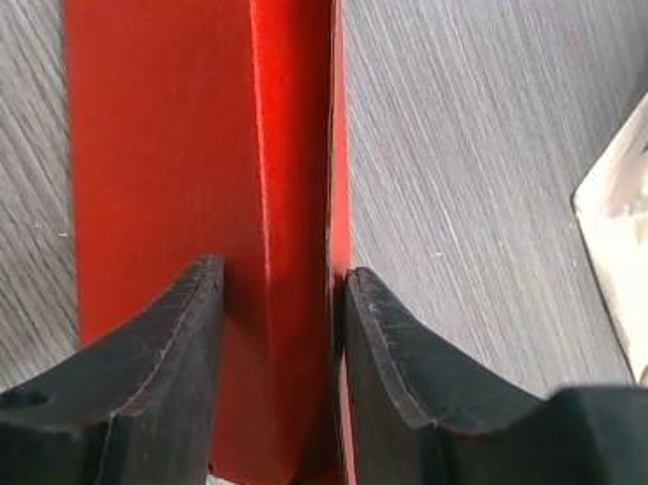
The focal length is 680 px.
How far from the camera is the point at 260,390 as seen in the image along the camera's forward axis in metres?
0.146

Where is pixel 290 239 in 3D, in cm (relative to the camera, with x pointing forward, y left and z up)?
(14.2, 0.7, 0.1)

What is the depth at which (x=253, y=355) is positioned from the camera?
0.146 meters

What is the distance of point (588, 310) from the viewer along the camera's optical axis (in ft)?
1.318

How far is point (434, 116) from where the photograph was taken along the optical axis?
0.302 meters

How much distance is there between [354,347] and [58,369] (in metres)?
0.049

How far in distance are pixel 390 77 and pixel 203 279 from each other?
17.8cm

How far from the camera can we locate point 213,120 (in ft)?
0.477

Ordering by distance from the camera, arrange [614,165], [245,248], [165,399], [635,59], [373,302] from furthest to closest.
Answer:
[635,59] → [614,165] → [245,248] → [373,302] → [165,399]

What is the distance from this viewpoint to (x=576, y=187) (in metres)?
0.390

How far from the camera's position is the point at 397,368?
0.090 m

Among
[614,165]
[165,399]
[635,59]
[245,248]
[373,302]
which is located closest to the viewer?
[165,399]

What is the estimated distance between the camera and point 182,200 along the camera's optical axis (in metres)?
0.156

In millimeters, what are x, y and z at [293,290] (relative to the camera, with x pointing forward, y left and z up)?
(144, 7, -10)

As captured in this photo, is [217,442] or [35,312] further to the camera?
[35,312]

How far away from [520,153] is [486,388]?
287 millimetres

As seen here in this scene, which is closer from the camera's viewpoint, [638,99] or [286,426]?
[286,426]

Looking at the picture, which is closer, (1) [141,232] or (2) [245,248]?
(2) [245,248]

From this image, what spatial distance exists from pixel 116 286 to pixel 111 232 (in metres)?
0.014

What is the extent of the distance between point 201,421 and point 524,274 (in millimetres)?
272

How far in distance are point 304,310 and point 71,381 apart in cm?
7.0

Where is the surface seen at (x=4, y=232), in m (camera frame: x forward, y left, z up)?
(0.180, 0.087, 0.003)

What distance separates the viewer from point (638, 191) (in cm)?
37.6
